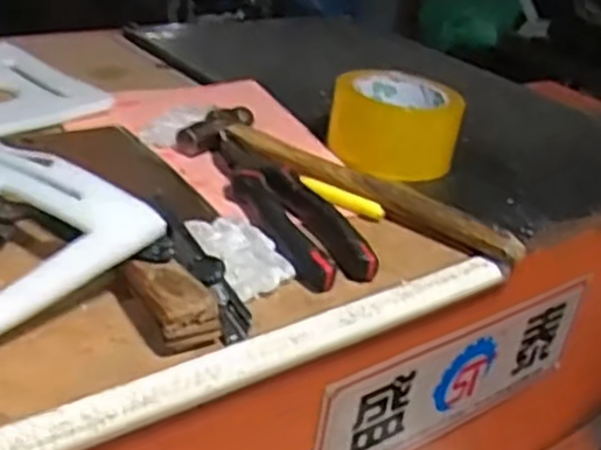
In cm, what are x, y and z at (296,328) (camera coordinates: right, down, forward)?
(-0.2, 5.7, 42.7)

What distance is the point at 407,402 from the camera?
1.711 ft

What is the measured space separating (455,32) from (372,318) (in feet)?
6.246

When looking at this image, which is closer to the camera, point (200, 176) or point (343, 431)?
point (343, 431)

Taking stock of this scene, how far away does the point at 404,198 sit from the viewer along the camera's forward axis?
0.549 metres

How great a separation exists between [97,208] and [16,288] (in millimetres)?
71

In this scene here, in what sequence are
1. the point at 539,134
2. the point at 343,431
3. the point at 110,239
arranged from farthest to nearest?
the point at 539,134
the point at 343,431
the point at 110,239

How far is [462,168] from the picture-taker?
655 mm

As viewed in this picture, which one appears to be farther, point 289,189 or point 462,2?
point 462,2

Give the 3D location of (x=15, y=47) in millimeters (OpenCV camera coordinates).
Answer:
(-282, -176, 771)

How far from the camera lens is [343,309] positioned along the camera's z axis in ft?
1.465

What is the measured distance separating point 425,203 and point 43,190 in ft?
0.831

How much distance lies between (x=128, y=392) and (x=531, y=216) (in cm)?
34.9

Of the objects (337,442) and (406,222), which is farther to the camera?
(406,222)

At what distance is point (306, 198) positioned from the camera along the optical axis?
530 millimetres

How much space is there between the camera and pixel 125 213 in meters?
0.435

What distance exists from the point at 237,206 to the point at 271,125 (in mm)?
149

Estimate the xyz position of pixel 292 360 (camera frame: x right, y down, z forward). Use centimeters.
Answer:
(-0.4, 7.1, 40.7)

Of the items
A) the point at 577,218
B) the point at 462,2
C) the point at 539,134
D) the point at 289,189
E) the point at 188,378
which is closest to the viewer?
the point at 188,378

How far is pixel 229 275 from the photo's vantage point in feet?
1.475

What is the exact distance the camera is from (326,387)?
459 mm

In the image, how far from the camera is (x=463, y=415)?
0.581 metres

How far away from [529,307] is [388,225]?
0.440 feet
